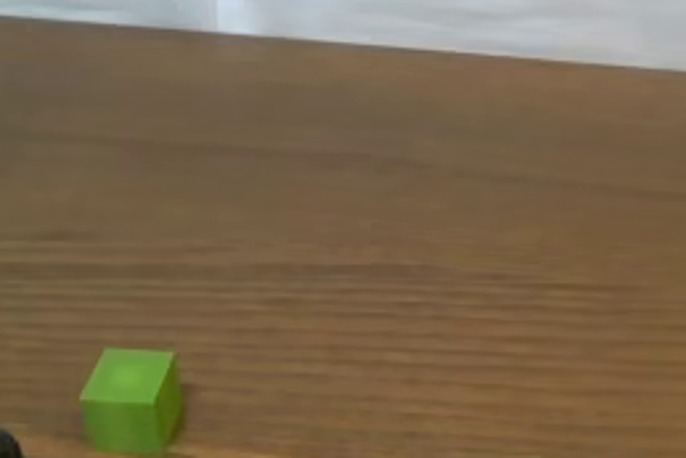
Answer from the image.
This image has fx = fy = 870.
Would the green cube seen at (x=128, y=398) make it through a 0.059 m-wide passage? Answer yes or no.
yes
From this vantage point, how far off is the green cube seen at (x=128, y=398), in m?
0.305
